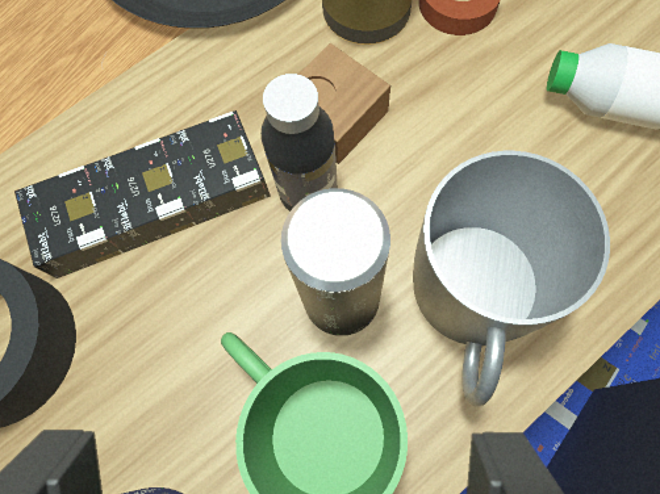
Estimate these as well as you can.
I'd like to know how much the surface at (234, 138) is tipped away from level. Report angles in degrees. 0
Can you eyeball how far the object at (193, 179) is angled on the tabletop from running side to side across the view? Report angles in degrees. 22
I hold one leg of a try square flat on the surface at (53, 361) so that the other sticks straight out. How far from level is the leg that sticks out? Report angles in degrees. 0
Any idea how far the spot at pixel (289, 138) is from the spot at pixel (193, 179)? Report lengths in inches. 4
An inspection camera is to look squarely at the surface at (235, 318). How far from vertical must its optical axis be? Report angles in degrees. 0
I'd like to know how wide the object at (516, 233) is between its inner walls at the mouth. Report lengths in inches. 4
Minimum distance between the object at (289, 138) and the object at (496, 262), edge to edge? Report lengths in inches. 3
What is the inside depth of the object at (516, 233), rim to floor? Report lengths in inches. 4
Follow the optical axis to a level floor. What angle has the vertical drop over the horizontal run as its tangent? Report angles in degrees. 71
